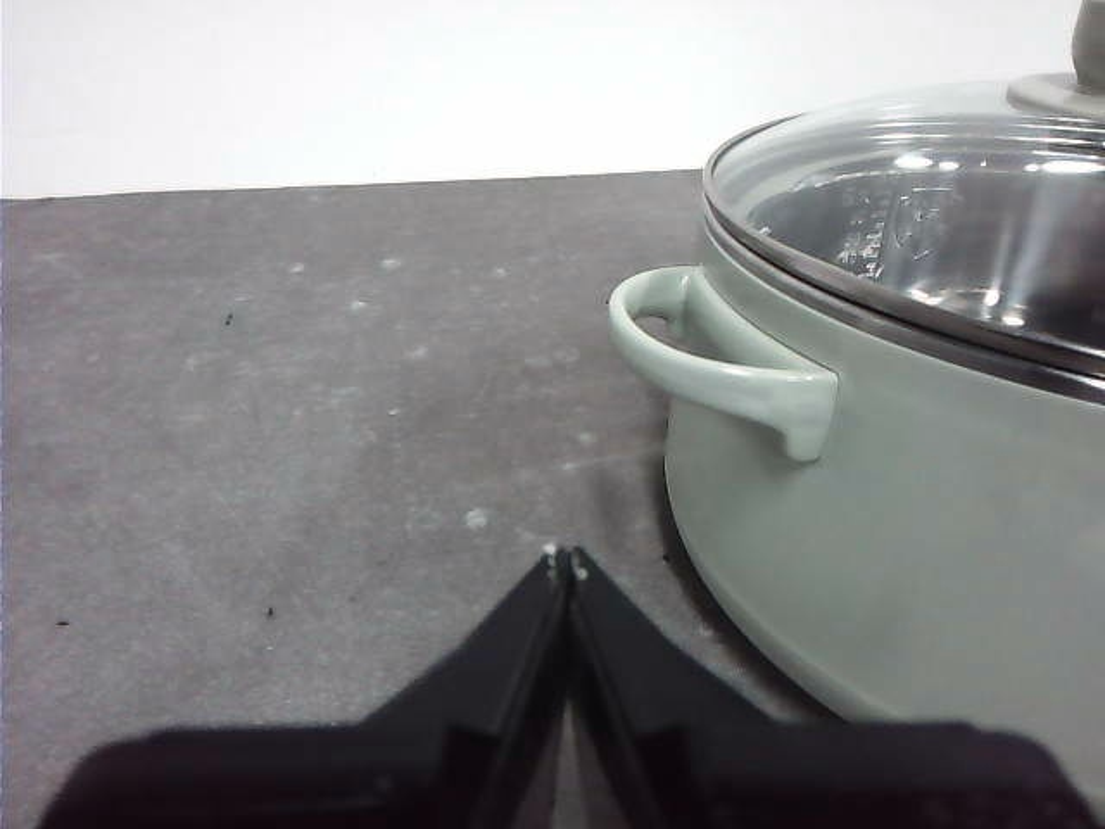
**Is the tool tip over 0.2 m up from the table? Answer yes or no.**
no

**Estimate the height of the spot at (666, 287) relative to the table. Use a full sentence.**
Measured up from the table, the spot at (666, 287) is at 0.119 m.

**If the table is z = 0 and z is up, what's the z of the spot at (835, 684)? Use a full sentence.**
Relative to the table, the height of the spot at (835, 684) is 0.031 m.

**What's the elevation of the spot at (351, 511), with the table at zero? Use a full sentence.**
Measured up from the table, the spot at (351, 511) is at 0.000 m.

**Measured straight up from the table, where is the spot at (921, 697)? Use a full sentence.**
The spot at (921, 697) is 0.046 m above the table.

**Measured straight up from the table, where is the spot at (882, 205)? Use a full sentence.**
Measured up from the table, the spot at (882, 205) is at 0.112 m.

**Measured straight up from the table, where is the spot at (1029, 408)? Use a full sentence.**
The spot at (1029, 408) is 0.131 m above the table.

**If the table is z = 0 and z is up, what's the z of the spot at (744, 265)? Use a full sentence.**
The spot at (744, 265) is 0.134 m above the table.

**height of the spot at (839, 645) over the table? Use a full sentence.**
The spot at (839, 645) is 0.045 m above the table.

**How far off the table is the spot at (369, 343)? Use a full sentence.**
Measured up from the table, the spot at (369, 343) is at 0.000 m.

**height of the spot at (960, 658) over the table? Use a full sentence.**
The spot at (960, 658) is 0.063 m above the table.

